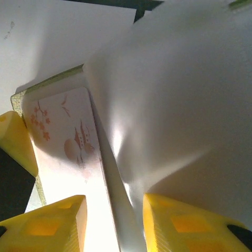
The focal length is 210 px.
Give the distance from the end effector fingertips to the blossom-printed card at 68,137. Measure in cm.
~4.6 cm

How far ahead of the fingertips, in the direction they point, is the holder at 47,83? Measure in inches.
~2.0 in

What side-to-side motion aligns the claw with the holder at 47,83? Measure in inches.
left by 1.5 in

